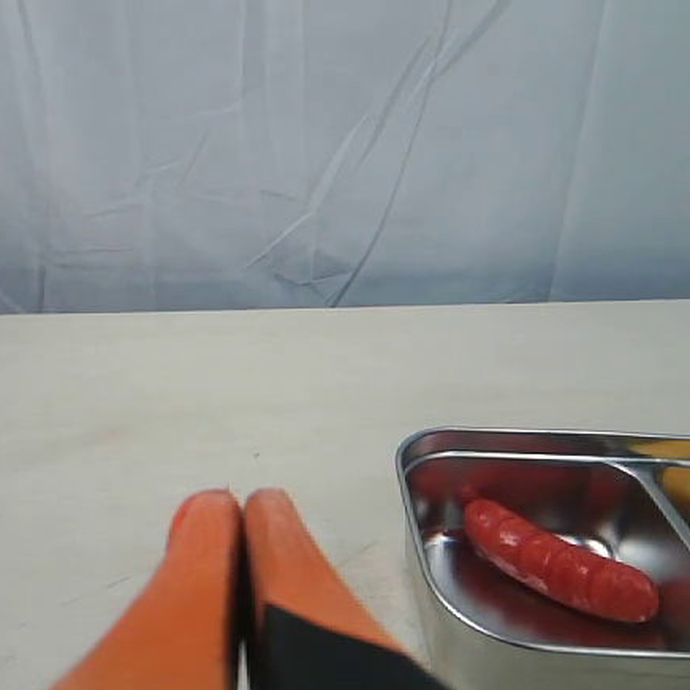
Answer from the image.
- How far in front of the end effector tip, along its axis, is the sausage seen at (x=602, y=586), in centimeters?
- Approx. 21 cm.
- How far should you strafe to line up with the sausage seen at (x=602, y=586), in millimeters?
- 173 mm right.
